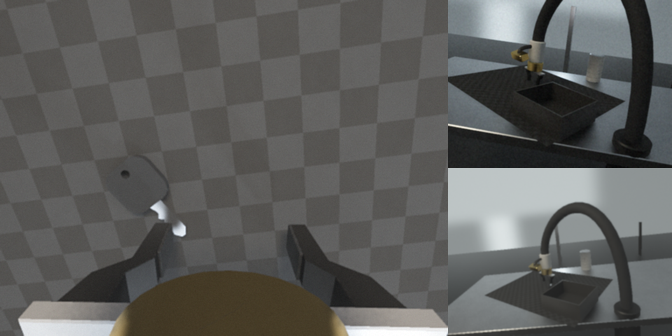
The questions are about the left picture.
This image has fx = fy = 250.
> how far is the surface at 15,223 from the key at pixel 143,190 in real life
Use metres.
About 0.069 metres.
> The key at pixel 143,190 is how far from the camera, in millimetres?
About 110 millimetres.
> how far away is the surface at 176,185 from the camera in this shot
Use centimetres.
About 11.3 centimetres.
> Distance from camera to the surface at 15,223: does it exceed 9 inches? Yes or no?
No.
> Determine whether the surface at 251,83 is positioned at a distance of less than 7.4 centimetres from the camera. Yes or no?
No.
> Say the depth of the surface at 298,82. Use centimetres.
About 9.9 centimetres.
